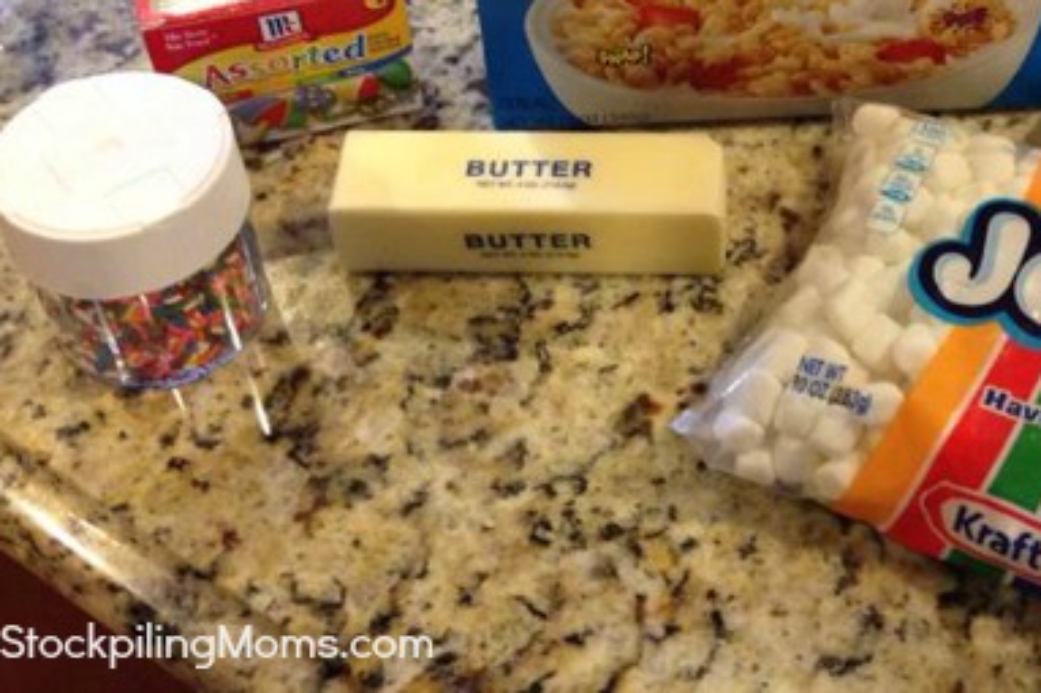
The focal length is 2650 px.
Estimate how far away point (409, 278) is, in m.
0.81
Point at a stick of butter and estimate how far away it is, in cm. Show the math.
Location: (528, 202)
Opposite edges: (332, 202), (724, 202)
Apparent size = 724 - 332 = 392 px
Real size ≈ 11.8 cm
Depth = focal length · real size / apparent size = 2650 · 11.8 / 392 = 79.8 cm
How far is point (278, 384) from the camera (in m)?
0.78
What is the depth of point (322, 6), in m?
0.83
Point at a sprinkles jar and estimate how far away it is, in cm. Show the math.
Location: (131, 224)
Opposite edges: (69, 82), (202, 376)
Apparent size = √((202 - 69)² + (376 - 82)²) = 323 px
Real size ≈ 9.1 cm
Depth = focal length · real size / apparent size = 2650 · 9.1 / 323 = 74.7 cm
